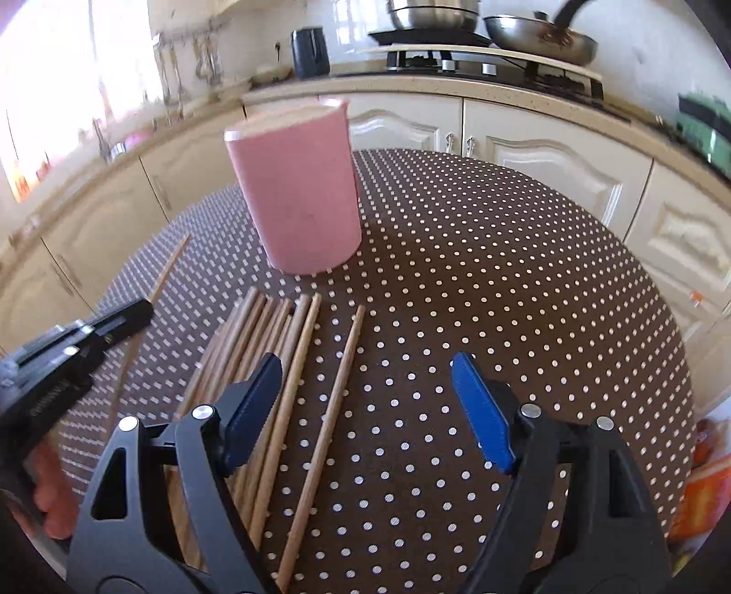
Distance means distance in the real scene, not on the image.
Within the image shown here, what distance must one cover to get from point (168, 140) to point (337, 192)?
0.900 m

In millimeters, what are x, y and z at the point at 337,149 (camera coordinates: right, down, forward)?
(-19, -81, 160)

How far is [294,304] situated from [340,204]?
0.075 m

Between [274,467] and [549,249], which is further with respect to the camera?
[549,249]

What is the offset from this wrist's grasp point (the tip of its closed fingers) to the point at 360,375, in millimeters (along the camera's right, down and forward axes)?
(-5, 15, 19)

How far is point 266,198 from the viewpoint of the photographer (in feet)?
0.539

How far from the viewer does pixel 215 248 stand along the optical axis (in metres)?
0.249

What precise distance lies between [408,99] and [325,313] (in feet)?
1.838

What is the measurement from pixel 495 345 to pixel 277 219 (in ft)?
0.515

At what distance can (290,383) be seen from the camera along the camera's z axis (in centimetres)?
14.4

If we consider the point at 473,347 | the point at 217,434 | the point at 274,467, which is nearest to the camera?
the point at 217,434

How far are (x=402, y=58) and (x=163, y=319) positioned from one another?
85.8 centimetres

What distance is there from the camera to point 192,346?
0.169m

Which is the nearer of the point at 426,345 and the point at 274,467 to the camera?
the point at 274,467

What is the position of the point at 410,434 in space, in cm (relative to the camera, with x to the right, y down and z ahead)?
(2.1, 7.5, 12.2)

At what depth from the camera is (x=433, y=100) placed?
0.497 metres

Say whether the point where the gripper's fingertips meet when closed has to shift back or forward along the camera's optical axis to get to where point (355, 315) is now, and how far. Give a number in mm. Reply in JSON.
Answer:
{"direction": "forward", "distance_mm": 49}

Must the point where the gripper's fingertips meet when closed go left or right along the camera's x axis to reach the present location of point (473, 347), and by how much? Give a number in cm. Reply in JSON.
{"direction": "right", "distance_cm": 6.0}

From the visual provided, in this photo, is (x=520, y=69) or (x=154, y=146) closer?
(x=520, y=69)

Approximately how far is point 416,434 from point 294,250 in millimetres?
142

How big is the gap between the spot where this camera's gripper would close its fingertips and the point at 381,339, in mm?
35

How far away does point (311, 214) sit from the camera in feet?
0.576

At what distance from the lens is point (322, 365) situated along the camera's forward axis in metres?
0.154

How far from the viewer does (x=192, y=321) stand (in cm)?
18.5

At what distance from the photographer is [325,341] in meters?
0.166

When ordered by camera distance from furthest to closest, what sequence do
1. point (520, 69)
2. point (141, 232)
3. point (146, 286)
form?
point (141, 232) → point (520, 69) → point (146, 286)

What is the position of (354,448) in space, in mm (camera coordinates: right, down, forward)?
(-7, 81, 120)
